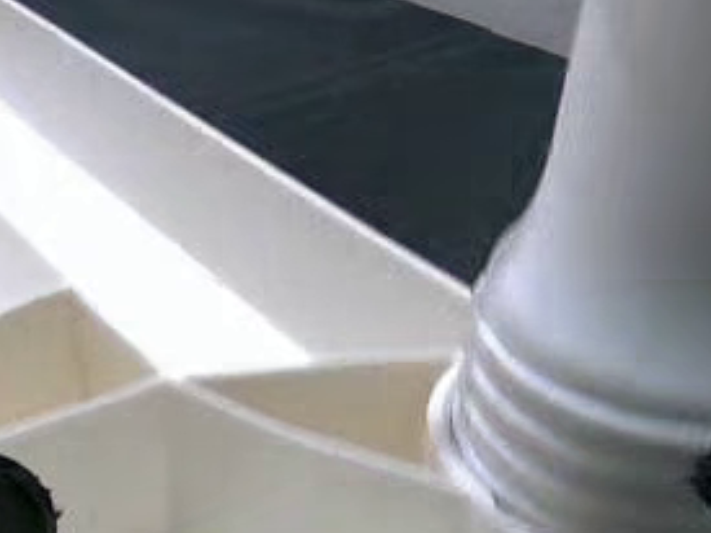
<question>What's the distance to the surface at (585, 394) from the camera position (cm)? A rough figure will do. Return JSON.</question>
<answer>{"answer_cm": 13}</answer>
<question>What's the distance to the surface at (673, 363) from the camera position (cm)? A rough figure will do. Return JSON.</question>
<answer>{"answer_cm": 13}</answer>
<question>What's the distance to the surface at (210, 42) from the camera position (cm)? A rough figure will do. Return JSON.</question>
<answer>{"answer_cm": 45}</answer>
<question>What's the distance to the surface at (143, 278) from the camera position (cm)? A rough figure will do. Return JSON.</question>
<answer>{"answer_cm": 28}</answer>
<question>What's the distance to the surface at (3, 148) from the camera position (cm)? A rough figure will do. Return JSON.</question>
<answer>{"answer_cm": 35}</answer>
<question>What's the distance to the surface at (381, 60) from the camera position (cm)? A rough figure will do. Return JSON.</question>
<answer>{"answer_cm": 44}</answer>
